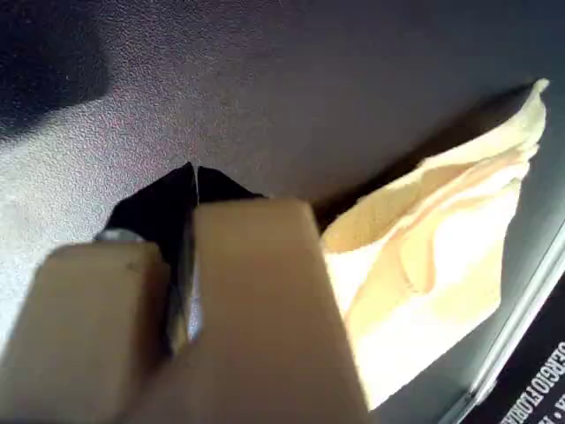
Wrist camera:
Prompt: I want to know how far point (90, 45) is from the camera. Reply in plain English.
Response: Point (90, 45) is at a depth of 13.4 cm.

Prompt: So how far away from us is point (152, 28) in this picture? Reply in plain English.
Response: The camera depth at point (152, 28) is 14.0 cm.

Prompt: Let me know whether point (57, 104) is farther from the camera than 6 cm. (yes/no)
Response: yes

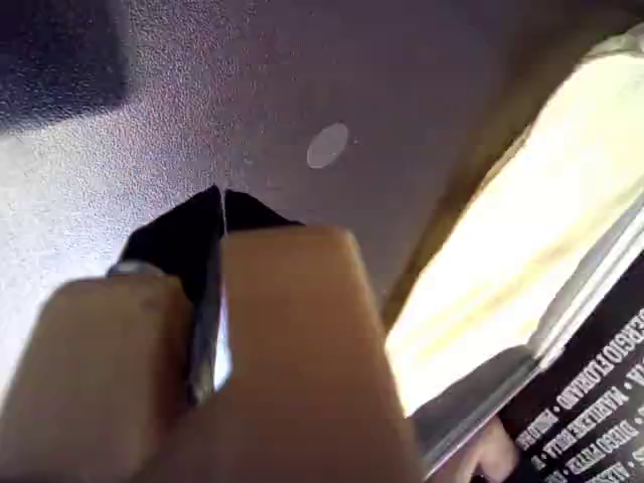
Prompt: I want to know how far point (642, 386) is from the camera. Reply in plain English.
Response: Point (642, 386) is at a depth of 75.7 cm.

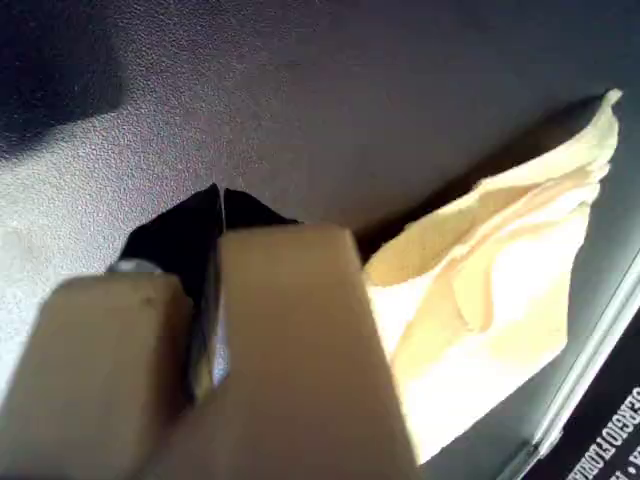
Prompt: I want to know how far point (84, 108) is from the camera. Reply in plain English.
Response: Point (84, 108) is at a depth of 14.0 cm.

